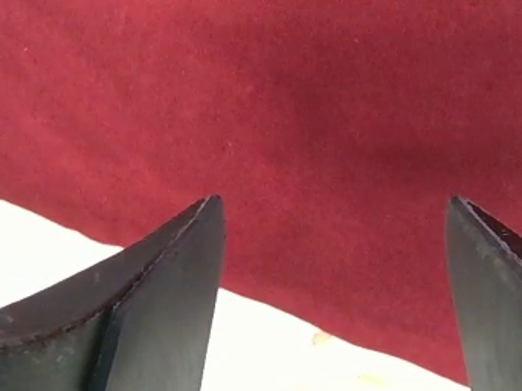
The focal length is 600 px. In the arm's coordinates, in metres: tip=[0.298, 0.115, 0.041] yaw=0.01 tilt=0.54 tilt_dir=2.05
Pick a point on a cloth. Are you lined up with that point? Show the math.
Cloth: at (338, 0)
Spot straight below the gripper: (363, 159)
Error right in the image: about -0.008 m
Error up in the image: about 0.047 m
Image right, in the arm's axes = (cos(yaw), sin(yaw)) = (cos(0.01), sin(0.01)) = (1.000, 0.010)
Image up, in the arm's axes = (-sin(yaw), cos(yaw)) = (-0.010, 1.000)
Move = error right * image right + error up * image up = -0.008 * (1.000, 0.010) + 0.047 * (-0.010, 1.000) = (-0.008, 0.047) m
Goal = tip + move = (0.298, 0.115) + (-0.008, 0.047) = (0.290, 0.162) m
Length of the move = sqrt((-0.008)^2 + 0.047^2) = 0.048 m
Lined up (within 0.02 m)? 0.048 >= 0.02, so no
